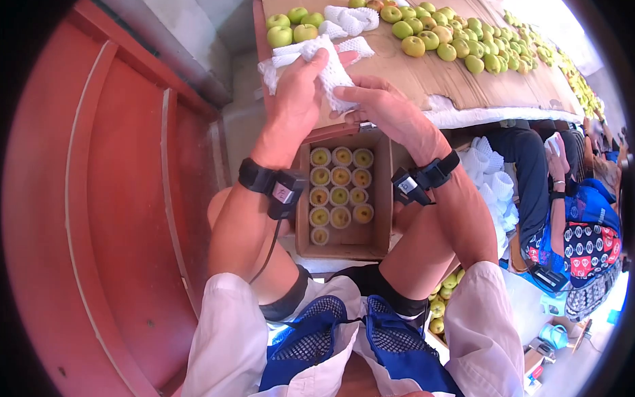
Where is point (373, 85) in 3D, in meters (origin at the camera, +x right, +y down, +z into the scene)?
(0.076, -0.156, 0.251)

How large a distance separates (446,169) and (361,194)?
53.1cm

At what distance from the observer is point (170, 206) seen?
1.472 ft

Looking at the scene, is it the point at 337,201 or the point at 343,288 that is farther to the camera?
the point at 337,201

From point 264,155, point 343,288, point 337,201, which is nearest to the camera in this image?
point 264,155

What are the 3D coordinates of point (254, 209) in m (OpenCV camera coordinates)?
(-0.085, 0.015, 0.274)

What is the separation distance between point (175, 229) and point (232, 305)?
32.9 centimetres

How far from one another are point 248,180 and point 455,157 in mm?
283

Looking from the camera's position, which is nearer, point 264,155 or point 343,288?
point 264,155

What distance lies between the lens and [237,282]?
11.11 inches

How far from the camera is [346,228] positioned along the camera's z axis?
800 millimetres

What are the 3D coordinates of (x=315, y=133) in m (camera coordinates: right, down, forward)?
(-0.004, -0.141, 0.435)

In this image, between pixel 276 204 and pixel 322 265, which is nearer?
pixel 276 204

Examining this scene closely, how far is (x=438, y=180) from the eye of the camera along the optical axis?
25.4cm

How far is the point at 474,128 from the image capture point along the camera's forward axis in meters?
0.742

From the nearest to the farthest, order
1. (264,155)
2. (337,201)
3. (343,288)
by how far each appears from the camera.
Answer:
(264,155) → (343,288) → (337,201)

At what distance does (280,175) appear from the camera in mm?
247

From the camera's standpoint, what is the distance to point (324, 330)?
0.284m

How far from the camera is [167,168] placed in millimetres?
461

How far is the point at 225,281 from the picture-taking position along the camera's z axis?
26.6 centimetres

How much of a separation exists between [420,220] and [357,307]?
0.759 ft

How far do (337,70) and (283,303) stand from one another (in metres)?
0.450

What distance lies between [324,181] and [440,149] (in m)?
0.560
